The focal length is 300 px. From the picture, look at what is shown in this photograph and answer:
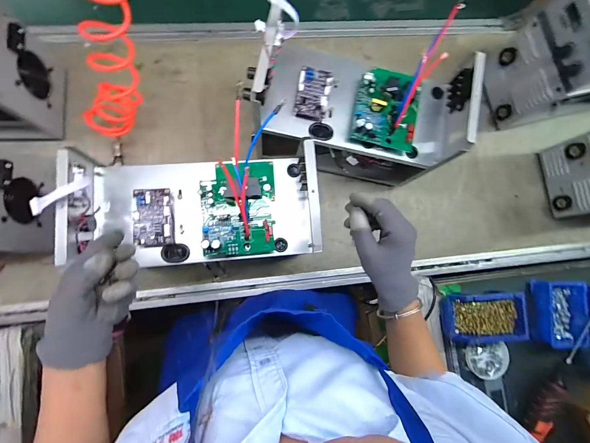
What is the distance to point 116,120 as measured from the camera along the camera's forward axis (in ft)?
2.03

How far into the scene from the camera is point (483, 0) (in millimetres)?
960

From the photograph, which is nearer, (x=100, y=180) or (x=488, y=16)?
(x=100, y=180)

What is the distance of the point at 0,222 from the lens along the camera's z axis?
51.9cm

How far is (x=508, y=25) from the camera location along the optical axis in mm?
821

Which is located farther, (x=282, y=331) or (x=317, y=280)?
(x=317, y=280)

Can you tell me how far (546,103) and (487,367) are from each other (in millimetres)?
612

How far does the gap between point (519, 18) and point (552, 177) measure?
452 mm

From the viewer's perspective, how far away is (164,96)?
733 mm

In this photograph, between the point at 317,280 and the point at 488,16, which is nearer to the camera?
the point at 317,280

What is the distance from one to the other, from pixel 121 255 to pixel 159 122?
47.7cm

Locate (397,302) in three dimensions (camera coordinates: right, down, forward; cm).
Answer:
(12.9, 10.1, 37.6)

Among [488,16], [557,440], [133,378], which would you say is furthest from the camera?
[133,378]

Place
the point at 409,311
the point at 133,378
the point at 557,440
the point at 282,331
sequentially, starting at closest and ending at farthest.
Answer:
the point at 409,311, the point at 282,331, the point at 557,440, the point at 133,378

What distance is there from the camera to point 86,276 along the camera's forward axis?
0.33 m

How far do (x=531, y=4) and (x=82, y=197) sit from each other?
1156 millimetres

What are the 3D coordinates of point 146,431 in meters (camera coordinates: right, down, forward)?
(-0.134, 0.190, 0.272)

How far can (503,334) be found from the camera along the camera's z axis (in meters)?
0.66

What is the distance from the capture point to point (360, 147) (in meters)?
0.58

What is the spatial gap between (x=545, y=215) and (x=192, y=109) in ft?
3.09

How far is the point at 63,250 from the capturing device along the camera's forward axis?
40.4 cm

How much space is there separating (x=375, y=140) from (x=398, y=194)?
227mm

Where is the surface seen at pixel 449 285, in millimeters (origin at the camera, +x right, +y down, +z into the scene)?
(365, 151, 711)
